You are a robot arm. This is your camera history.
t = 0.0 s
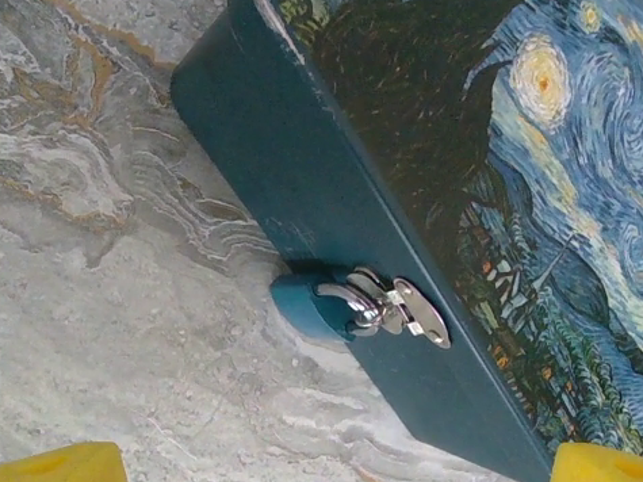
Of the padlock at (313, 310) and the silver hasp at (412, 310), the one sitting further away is the padlock.
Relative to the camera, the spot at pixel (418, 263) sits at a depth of 11.8 cm.
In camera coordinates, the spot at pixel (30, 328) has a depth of 14.4 cm.
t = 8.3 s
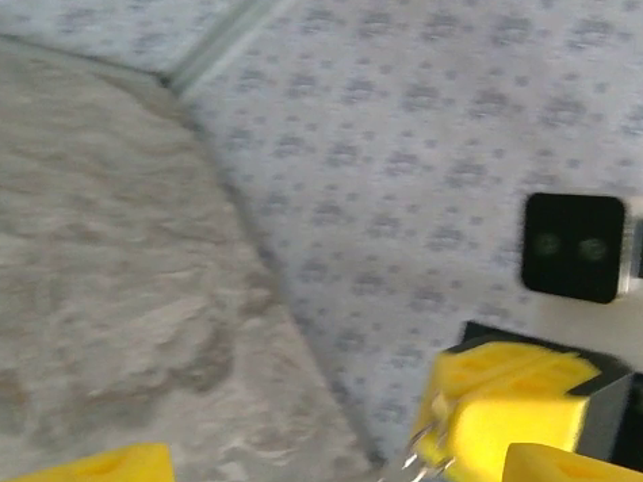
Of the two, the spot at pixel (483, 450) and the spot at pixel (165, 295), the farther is the spot at pixel (165, 295).
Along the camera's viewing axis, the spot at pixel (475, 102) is 66.7 cm out.
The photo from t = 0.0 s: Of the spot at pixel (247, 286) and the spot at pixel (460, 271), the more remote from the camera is the spot at pixel (247, 286).
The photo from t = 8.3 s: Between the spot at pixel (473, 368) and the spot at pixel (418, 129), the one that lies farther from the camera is the spot at pixel (418, 129).
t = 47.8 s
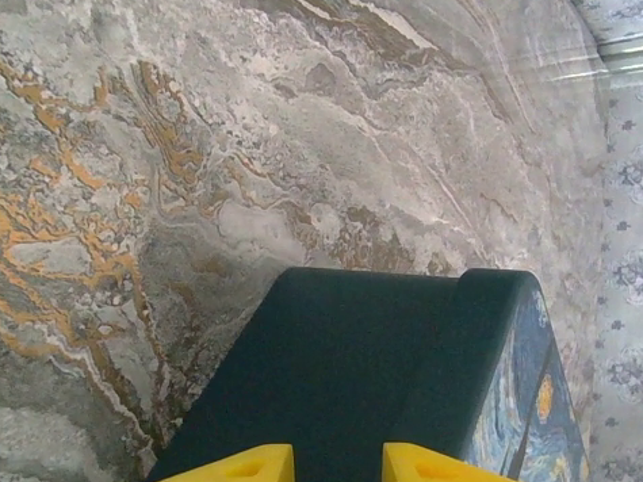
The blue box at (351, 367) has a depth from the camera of 12.7 cm.
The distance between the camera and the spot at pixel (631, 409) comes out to 59.9 cm.
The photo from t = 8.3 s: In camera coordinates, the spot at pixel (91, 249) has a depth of 52.7 cm.
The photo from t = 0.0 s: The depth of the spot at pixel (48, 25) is 15.0 cm.
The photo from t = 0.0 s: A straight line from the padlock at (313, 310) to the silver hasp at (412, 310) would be 3.9 cm long.
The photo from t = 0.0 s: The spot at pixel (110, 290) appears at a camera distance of 15.5 cm.
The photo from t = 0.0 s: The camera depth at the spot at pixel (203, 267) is 16.8 cm.
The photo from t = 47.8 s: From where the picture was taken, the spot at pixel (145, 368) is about 12.9 cm away.
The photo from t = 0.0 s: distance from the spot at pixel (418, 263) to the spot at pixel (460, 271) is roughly 1.1 cm
